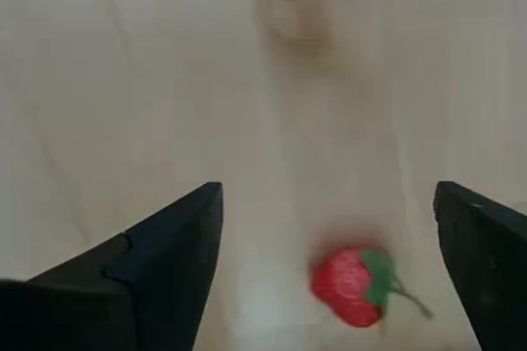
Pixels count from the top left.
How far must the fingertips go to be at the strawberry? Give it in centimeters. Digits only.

7.5

